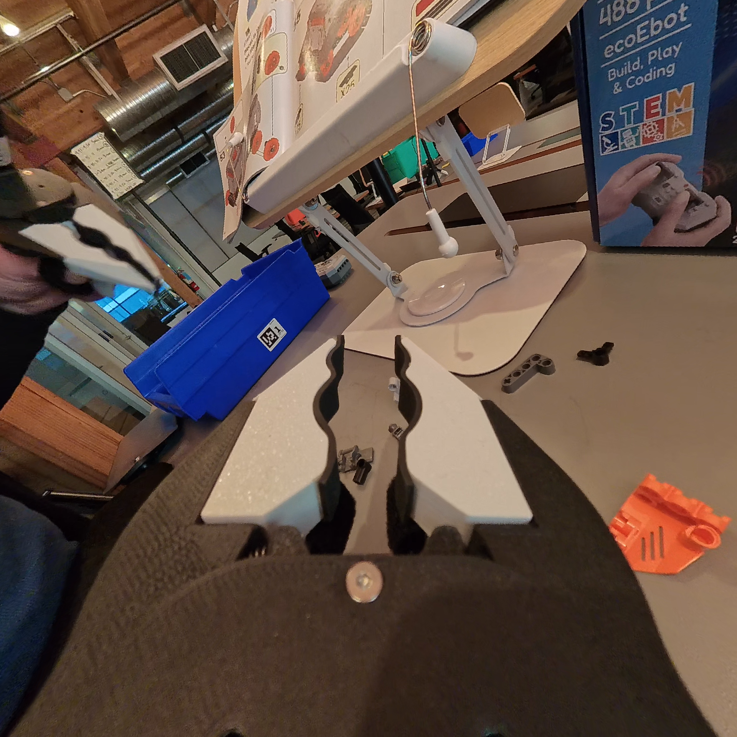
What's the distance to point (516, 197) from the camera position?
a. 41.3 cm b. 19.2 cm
a

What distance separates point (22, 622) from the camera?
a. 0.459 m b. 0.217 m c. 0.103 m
b

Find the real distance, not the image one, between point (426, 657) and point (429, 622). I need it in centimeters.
0.4 cm

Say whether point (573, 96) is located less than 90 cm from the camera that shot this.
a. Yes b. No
b

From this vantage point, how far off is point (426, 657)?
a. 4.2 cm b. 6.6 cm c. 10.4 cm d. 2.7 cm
a

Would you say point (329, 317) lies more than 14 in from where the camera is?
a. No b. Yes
b

